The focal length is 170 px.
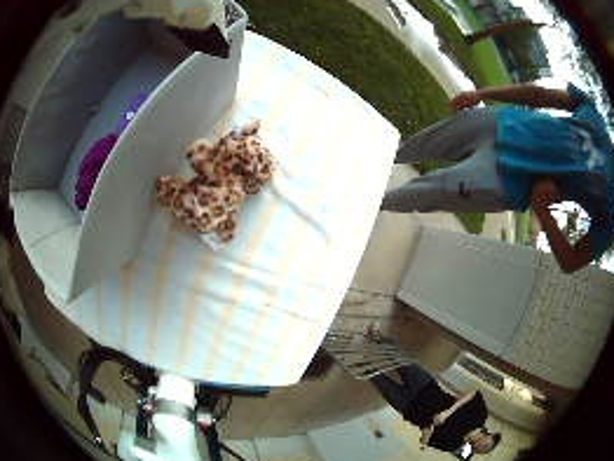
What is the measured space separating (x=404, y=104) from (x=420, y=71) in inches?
27.77

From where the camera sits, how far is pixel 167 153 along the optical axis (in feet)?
0.50

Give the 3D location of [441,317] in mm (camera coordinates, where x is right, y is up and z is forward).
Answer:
(1133, -770, 1191)

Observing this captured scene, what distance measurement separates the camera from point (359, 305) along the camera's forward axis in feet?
4.90

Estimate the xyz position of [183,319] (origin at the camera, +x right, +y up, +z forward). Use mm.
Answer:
(-220, -168, 262)

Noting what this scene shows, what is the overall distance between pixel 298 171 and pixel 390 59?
1.88 m

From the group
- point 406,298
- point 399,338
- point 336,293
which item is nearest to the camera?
point 336,293

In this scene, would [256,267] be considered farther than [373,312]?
No

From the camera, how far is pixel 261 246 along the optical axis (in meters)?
0.29

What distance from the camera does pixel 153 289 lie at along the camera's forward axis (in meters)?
0.23

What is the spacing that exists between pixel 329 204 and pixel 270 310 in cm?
22.9

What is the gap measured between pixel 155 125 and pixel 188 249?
196 millimetres

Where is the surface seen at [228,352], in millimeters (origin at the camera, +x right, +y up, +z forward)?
(-159, -257, 308)

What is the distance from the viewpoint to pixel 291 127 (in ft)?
0.88

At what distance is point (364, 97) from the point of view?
3.593 ft

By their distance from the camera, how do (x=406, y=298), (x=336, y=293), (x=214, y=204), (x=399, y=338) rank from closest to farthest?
1. (x=214, y=204)
2. (x=336, y=293)
3. (x=406, y=298)
4. (x=399, y=338)

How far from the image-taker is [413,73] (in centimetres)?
121.8

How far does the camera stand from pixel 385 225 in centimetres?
141.4

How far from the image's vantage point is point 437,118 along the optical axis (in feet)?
4.81

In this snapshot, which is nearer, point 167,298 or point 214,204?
point 214,204

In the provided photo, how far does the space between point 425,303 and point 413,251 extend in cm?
52.7

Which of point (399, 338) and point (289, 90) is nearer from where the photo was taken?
point (289, 90)

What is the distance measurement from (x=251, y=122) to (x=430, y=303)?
71.76 inches
